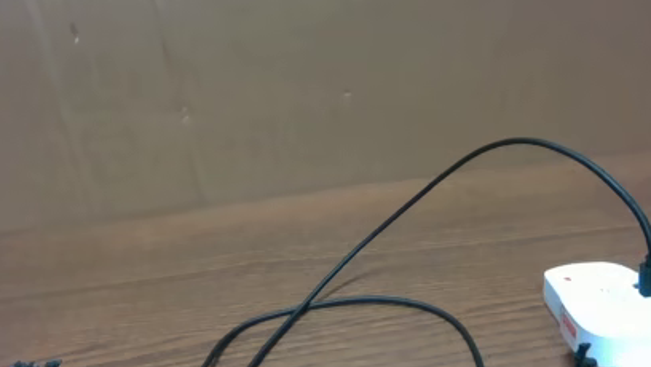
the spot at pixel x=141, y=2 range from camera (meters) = 0.565
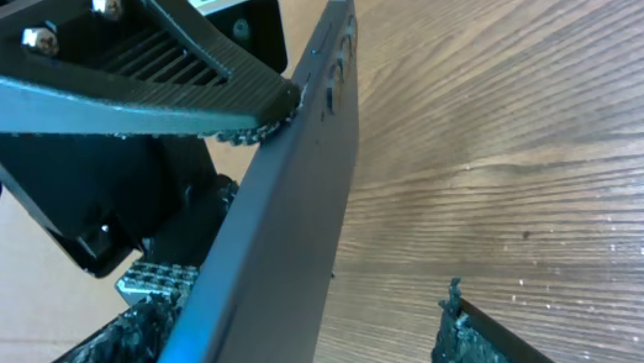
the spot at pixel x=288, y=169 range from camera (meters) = 0.085
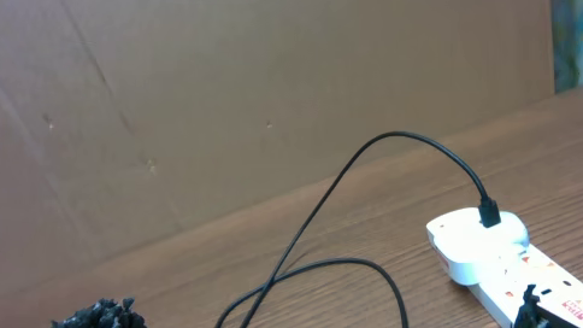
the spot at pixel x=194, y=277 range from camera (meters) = 0.506
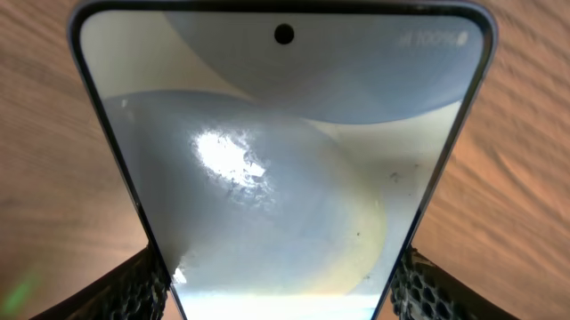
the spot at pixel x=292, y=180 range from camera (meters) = 0.074
